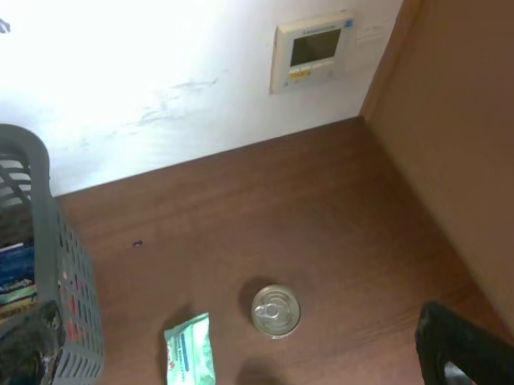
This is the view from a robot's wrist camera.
Please give the horizontal and the vertical move that line up the jaws with the pale green wipes pack.
Options: right 7.6 centimeters; down 33.1 centimeters | left 7.6 centimeters; down 33.1 centimeters | right 7.6 centimeters; up 33.1 centimeters | left 7.6 centimeters; up 33.1 centimeters
Answer:
left 7.6 centimeters; down 33.1 centimeters
What advance is still needed to bring the fingertips level with the pale green wipes pack?
Options: 14.6 centimeters | 27.8 centimeters
Answer:
27.8 centimeters
